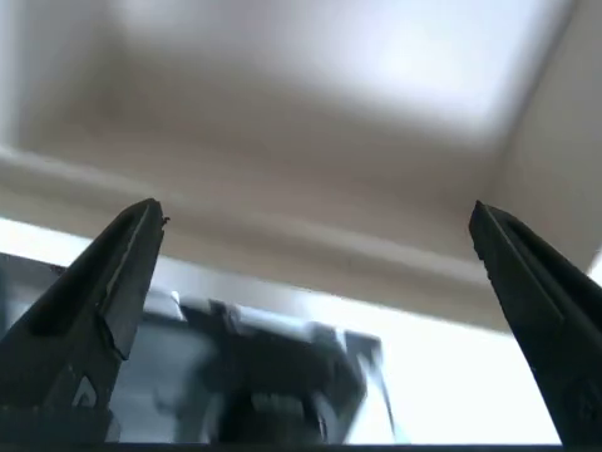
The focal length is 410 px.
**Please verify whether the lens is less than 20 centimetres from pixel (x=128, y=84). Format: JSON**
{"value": false}

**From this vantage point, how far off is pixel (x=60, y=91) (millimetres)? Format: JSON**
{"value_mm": 262}

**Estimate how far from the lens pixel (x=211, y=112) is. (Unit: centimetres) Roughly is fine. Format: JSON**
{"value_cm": 34}

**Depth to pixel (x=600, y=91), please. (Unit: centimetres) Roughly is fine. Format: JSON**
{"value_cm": 27}

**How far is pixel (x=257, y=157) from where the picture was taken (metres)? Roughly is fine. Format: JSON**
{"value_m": 0.36}

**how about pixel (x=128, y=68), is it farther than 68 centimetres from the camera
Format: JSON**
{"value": false}

